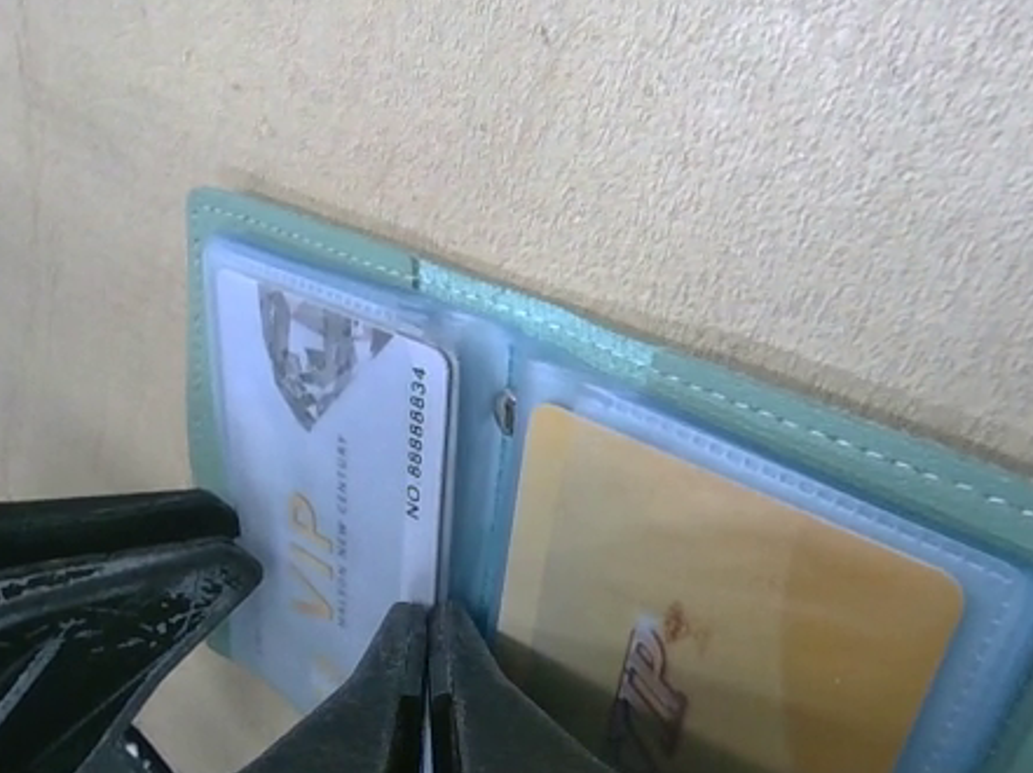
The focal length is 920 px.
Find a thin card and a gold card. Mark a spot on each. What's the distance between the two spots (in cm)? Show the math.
Thin card: pixel (333, 399), depth ≈ 15.5 cm
Gold card: pixel (713, 633), depth ≈ 11.8 cm
Offset in the image plane ≈ 6.3 cm
Depth offset = 15.5 − 11.8 = 3.7 cm
Total distance = √(offset in the image plane² + depth offset²) = √(6.3² + 3.7²) = 7.3 cm
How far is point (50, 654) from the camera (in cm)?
15.6
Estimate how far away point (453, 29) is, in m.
0.124
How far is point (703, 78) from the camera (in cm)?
10.1
